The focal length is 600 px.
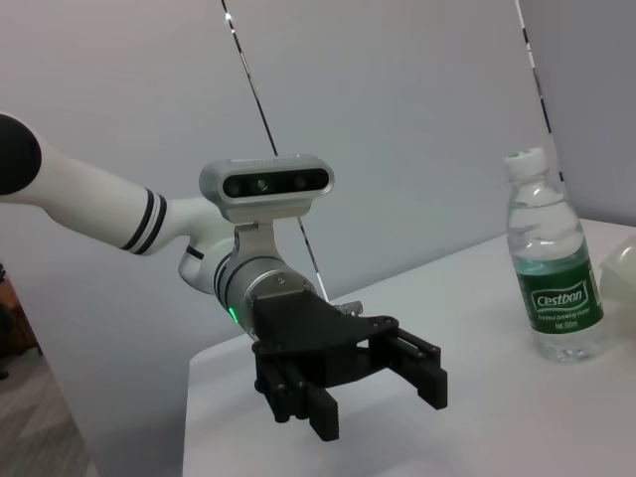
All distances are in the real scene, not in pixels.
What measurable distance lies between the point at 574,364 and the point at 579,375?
2.0 cm

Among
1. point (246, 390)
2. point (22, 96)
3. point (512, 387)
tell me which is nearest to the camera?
point (512, 387)

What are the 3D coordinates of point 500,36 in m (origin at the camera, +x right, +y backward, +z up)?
(0.255, -0.882, 0.296)

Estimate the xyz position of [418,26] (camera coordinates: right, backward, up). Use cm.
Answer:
(13.4, -86.2, 30.4)

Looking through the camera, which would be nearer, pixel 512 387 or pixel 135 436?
pixel 512 387

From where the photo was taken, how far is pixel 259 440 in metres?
0.552

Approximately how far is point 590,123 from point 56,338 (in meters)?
0.789

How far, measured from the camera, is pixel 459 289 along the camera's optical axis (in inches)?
30.22

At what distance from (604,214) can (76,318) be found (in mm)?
759

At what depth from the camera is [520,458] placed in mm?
407

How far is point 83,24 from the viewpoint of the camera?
2.589 feet

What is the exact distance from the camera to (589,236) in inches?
31.75

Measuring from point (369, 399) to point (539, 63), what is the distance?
0.582m

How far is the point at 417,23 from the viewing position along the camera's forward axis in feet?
2.824

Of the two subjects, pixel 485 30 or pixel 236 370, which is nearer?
pixel 236 370

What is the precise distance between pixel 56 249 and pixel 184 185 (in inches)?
7.57

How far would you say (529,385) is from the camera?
1.620 feet

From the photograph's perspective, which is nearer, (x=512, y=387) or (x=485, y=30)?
(x=512, y=387)

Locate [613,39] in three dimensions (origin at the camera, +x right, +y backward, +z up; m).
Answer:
(0.337, -0.709, 0.235)

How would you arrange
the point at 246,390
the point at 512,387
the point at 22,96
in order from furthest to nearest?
the point at 22,96 → the point at 246,390 → the point at 512,387

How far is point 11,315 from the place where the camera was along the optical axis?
122.10 inches

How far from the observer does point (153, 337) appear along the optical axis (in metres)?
0.879

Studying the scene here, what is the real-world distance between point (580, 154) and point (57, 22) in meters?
0.731
